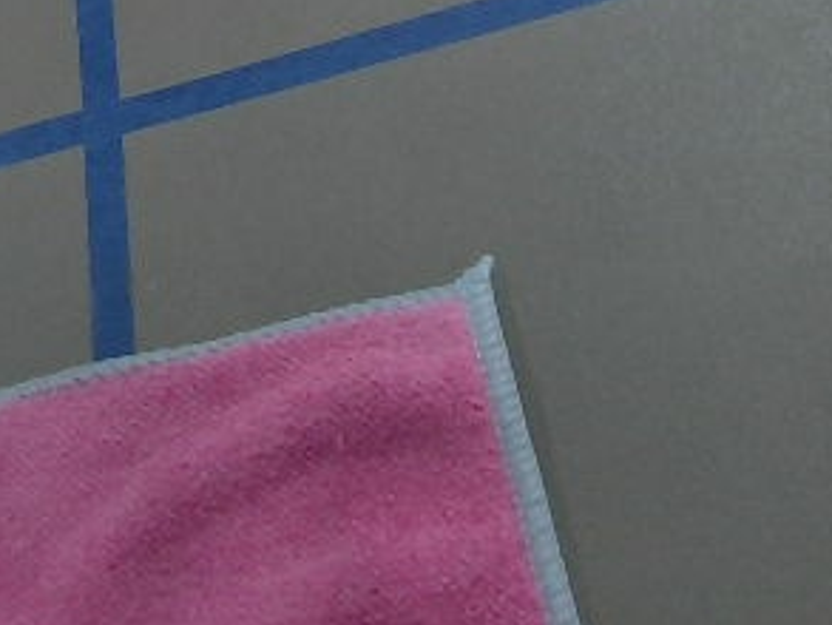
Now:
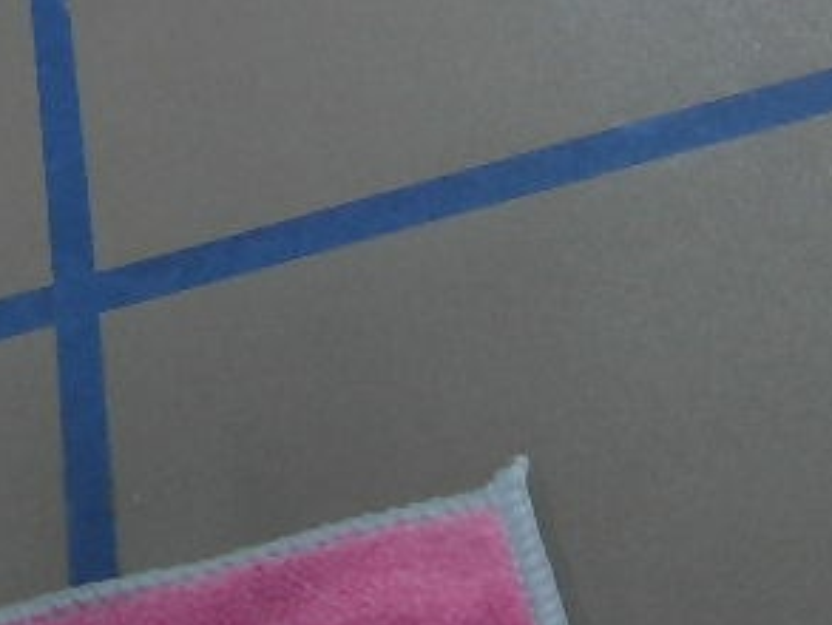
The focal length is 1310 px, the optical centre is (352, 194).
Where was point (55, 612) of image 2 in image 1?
[78, 382]
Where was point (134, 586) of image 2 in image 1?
[146, 361]
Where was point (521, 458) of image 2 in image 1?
[486, 257]
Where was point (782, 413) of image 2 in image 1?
[719, 211]
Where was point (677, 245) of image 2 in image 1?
[635, 70]
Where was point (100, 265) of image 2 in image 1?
[124, 93]
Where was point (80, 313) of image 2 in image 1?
[106, 134]
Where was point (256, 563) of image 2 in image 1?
[252, 338]
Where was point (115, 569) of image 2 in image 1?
[131, 347]
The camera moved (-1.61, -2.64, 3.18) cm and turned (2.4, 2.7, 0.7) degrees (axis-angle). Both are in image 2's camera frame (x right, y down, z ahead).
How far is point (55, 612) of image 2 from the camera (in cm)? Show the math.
Match in image 1: (78, 382)
Lens distortion: small
With the camera's turn undone = (78, 382) rotated by (-2.4, -2.7, -0.7) degrees = (13, 445)
Parallax in y = 445 - 612 = -167 px
Pixels from centre = 445 - 194 = 251 px
Depth = (focal length * move down - pixels from centre * move ahead) / parallax = (1310 * (-2.64) - 251 * 3.18) / (-167) = (-3458.4 - 798.18) / (-167) = -4256.58 / (-167) = 25.5 cm
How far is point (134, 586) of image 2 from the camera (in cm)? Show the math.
Match in image 1: (146, 361)
Lens distortion: small
With the camera's turn undone = (146, 361) rotated by (-2.4, -2.7, -0.7) degrees = (83, 422)
Parallax in y = 422 - 586 = -164 px
Pixels from centre = 422 - 194 = 228 px
Depth = (focal length * move down - pixels from centre * move ahead) / parallax = (1310 * (-2.64) - 228 * 3.18) / (-164) = (-3458.4 - 725.04) / (-164) = -4183.44 / (-164) = 25.5 cm
